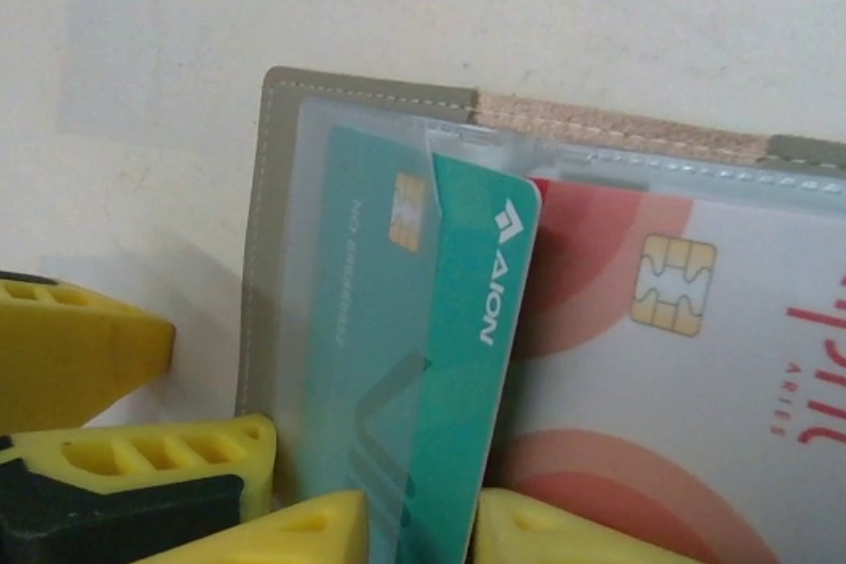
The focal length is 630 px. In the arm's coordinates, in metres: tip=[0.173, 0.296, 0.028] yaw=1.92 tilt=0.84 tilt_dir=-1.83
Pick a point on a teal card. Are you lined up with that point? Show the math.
Teal card: pixel (457, 377)
Going straight down, the gripper lands at: (432, 517)
Offset right in the picture ≈ 0.005 m
Offset up in the picture ≈ 0.023 m
Picture right, in the arm's axes = (cos(yaw), sin(yaw)) = (cos(1.92), sin(1.92)) = (-0.342, 0.940)
Picture up, in the arm's axes = (-sin(yaw), cos(yaw)) = (-0.940, -0.342)
Move = offset right × picture right + offset up × picture up = 0.005 × (-0.342, 0.940) + 0.023 × (-0.940, -0.342) = (-0.023, -0.003) m
Target = tip + move = (0.173, 0.296) + (-0.023, -0.003) = (0.150, 0.293) m
Distance to move = √((-0.023)² + (-0.003)²) = 0.023 m
Lined up (within 0.02 m)? 0.023 ≥ 0.02, so no
